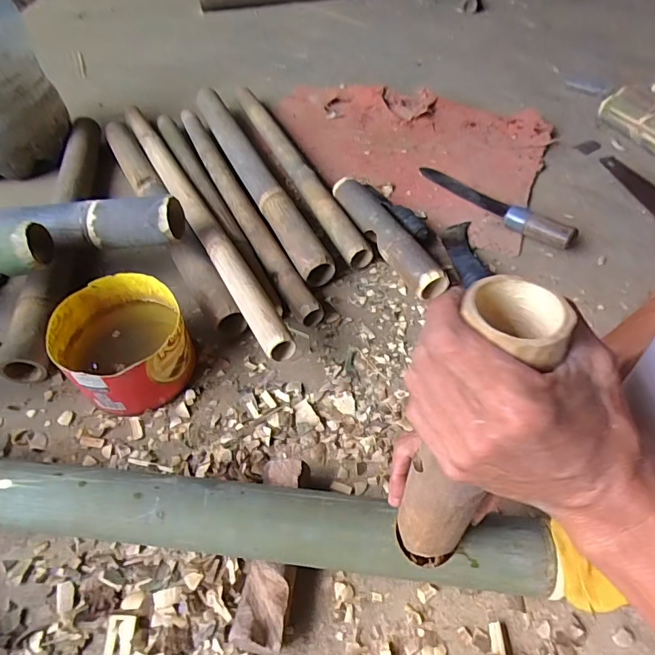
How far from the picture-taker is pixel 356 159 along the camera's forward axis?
88.3cm

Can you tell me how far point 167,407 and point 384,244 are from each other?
0.381 meters

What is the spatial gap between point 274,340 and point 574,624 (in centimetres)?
39.5

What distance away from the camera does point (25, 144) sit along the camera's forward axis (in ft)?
2.836

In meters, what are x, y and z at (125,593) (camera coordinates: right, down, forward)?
(-0.190, 0.250, 0.425)

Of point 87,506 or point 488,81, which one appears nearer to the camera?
point 87,506

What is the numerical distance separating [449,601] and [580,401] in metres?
0.328

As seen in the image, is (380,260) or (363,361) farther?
(380,260)

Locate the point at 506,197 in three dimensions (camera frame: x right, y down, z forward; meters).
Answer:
(0.313, -0.226, 0.788)

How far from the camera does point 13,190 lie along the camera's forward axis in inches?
35.56

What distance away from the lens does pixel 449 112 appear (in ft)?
3.001

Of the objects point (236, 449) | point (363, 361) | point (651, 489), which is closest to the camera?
point (651, 489)

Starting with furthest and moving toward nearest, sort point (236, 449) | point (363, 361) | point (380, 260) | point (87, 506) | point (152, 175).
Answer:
point (152, 175) > point (380, 260) > point (363, 361) > point (236, 449) > point (87, 506)

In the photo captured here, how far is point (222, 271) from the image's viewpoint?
23.98 inches

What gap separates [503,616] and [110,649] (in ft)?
1.166

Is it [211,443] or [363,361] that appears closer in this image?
[211,443]

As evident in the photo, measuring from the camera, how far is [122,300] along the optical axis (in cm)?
60.2

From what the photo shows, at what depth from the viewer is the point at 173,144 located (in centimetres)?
90.3

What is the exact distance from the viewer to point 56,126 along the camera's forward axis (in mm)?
892

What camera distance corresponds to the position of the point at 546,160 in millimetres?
839

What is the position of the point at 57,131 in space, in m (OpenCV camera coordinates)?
(-0.535, -0.390, 0.897)

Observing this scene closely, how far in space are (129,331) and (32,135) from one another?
0.545m

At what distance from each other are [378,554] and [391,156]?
28.30 inches
